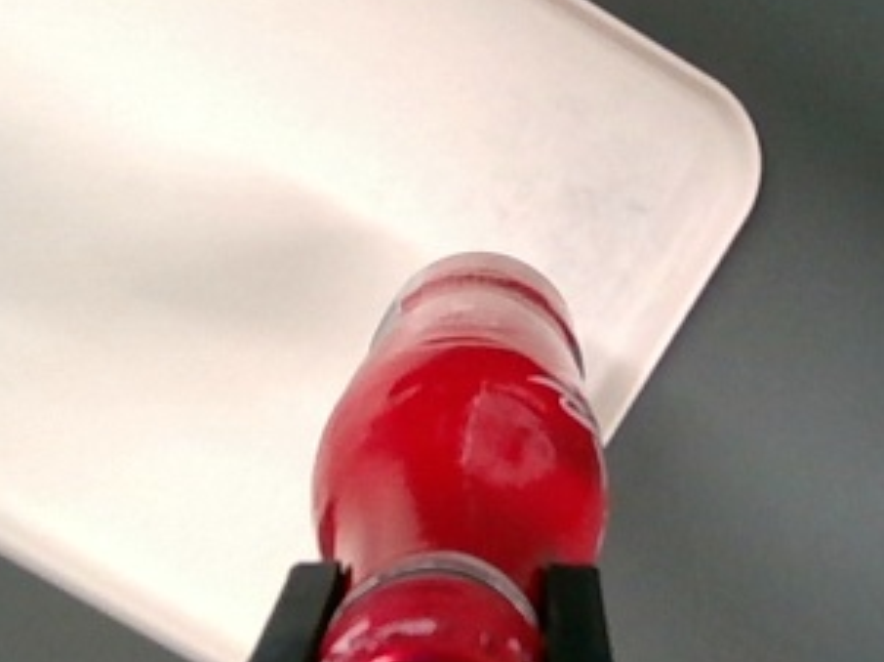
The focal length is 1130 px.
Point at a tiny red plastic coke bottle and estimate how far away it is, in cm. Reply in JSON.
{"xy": [463, 446], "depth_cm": 16.6}
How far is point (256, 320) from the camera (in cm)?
40.1
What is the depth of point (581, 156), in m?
0.403
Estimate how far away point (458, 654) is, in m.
0.114
